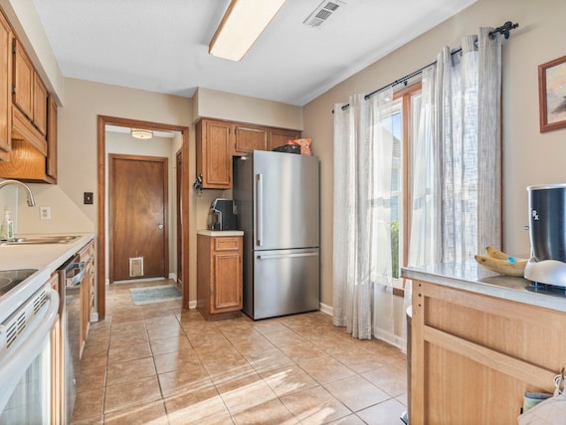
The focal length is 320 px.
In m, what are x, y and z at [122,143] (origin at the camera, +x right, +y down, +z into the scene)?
(-2.61, -1.12, 5.09)

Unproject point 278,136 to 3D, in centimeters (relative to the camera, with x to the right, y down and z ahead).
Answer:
(-6, -93, 390)

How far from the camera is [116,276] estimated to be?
5.03 meters

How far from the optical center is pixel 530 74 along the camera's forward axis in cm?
175

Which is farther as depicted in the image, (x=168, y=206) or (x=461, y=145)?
(x=168, y=206)

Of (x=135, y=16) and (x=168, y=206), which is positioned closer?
(x=135, y=16)

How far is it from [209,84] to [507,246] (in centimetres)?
299

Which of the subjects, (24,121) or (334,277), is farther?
(334,277)

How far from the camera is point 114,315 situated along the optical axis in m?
3.42

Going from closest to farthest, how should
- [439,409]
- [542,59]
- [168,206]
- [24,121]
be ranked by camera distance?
1. [439,409]
2. [542,59]
3. [24,121]
4. [168,206]

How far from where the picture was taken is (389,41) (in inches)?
99.9

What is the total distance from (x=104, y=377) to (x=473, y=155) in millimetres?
2757

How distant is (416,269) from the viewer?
4.14 feet

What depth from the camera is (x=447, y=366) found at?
1136 mm

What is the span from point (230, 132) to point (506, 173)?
267 centimetres

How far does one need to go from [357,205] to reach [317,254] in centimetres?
93

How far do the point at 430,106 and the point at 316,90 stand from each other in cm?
162

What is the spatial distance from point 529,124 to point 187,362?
8.74 ft

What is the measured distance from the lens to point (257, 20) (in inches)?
82.6

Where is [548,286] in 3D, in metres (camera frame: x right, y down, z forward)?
(0.80, 0.22, 0.96)

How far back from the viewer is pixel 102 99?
325 centimetres

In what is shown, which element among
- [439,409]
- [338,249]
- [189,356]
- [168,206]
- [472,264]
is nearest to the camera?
[439,409]

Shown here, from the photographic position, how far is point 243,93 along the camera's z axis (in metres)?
3.59
